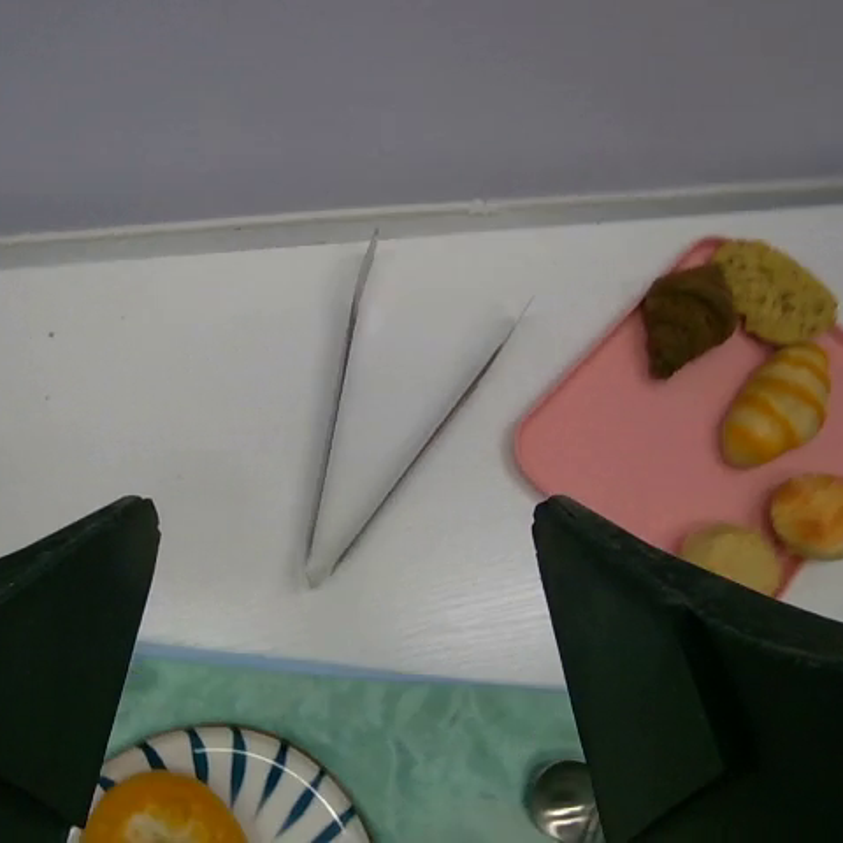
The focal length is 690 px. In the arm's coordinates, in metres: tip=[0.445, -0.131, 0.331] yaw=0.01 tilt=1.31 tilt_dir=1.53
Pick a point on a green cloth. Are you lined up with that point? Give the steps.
Green cloth: pixel (434, 759)
Spot straight below the gripper: (280, 657)
Error right in the image ~ 0.094 m
Error up in the image ~ -0.059 m
Image right, in the arm's axes = (cos(yaw), sin(yaw)) = (cos(0.01), sin(0.01)) = (1.000, 0.010)
Image up, in the arm's axes = (-sin(yaw), cos(yaw)) = (-0.010, 1.000)
Move = error right * image right + error up * image up = 0.094 * (1.000, 0.010) + (-0.059) * (-0.010, 1.000) = (0.095, -0.058) m
New position = tip + move = (0.445, -0.131) + (0.095, -0.058) = (0.540, -0.189) m
Distance to move = sqrt(0.095**2 + (-0.058)**2) = 0.111 m
Lined up (within 0.02 m)? 0.111 >= 0.02, so no
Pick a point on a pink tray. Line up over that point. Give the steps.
Pink tray: pixel (619, 439)
Spot straight below the gripper: (280, 657)
Error right in the image ~ 0.247 m
Error up in the image ~ 0.158 m
Image right, in the arm's axes = (cos(yaw), sin(yaw)) = (cos(0.01), sin(0.01)) = (1.000, 0.010)
Image up, in the arm's axes = (-sin(yaw), cos(yaw)) = (-0.010, 1.000)
Move = error right * image right + error up * image up = 0.247 * (1.000, 0.010) + 0.158 * (-0.010, 1.000) = (0.245, 0.160) m
New position = tip + move = (0.445, -0.131) + (0.245, 0.160) = (0.690, 0.029) m
Distance to move = sqrt(0.245**2 + 0.160**2) = 0.293 m
Already lined up (within 0.02 m)? 0.293 >= 0.02, so no
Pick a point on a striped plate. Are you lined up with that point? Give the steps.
Striped plate: pixel (283, 798)
Spot straight below the gripper: (280, 657)
Error right in the image ~ 0.004 m
Error up in the image ~ -0.079 m
Image right, in the arm's axes = (cos(yaw), sin(yaw)) = (cos(0.01), sin(0.01)) = (1.000, 0.010)
Image up, in the arm's axes = (-sin(yaw), cos(yaw)) = (-0.010, 1.000)
Move = error right * image right + error up * image up = 0.004 * (1.000, 0.010) + (-0.079) * (-0.010, 1.000) = (0.005, -0.079) m
New position = tip + move = (0.445, -0.131) + (0.005, -0.079) = (0.450, -0.210) m
Distance to move = sqrt(0.005**2 + (-0.079)**2) = 0.079 m
Lined up (within 0.02 m)? 0.079 >= 0.02, so no
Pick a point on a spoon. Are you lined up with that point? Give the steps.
Spoon: pixel (561, 803)
Spot straight below the gripper: (280, 657)
Error right in the image ~ 0.169 m
Error up in the image ~ -0.085 m
Image right, in the arm's axes = (cos(yaw), sin(yaw)) = (cos(0.01), sin(0.01)) = (1.000, 0.010)
Image up, in the arm's axes = (-sin(yaw), cos(yaw)) = (-0.010, 1.000)
Move = error right * image right + error up * image up = 0.169 * (1.000, 0.010) + (-0.085) * (-0.010, 1.000) = (0.170, -0.083) m
New position = tip + move = (0.445, -0.131) + (0.170, -0.083) = (0.615, -0.214) m
Distance to move = sqrt(0.170**2 + (-0.083)**2) = 0.189 m
Lined up (within 0.02 m)? 0.189 >= 0.02, so no
